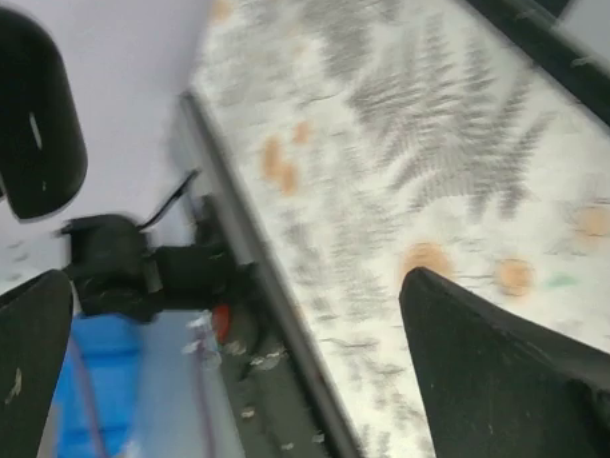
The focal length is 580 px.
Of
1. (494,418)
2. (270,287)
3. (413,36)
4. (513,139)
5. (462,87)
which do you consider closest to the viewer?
(494,418)

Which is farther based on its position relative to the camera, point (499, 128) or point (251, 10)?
point (251, 10)

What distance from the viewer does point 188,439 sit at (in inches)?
25.41

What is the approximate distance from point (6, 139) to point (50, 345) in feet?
0.203

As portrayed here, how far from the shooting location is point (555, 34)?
217 millimetres

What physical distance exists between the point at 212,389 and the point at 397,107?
36.4cm

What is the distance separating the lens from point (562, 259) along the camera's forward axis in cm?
23.7

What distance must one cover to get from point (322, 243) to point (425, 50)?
14.7 centimetres

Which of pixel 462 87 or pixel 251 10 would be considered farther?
pixel 251 10

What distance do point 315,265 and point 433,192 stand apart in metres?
0.127

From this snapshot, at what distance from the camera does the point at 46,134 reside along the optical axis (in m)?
0.157

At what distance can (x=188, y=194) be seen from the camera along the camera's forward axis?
0.655m

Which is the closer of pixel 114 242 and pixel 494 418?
pixel 494 418

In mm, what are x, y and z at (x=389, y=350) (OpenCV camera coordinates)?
(46, 68, 333)

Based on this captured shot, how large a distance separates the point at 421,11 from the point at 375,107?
2.37 inches

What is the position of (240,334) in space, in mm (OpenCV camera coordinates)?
(-58, 92, 509)

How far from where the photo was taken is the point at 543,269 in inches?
9.66

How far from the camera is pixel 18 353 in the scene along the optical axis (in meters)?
0.108

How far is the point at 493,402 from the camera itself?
10.0 centimetres

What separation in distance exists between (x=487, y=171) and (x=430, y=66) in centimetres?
7.1

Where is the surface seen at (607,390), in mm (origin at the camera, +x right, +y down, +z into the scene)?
(36, 19, 74)

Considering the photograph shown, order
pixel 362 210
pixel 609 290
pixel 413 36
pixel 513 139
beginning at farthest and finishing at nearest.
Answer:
pixel 362 210
pixel 413 36
pixel 513 139
pixel 609 290

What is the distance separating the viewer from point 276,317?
1.485 ft
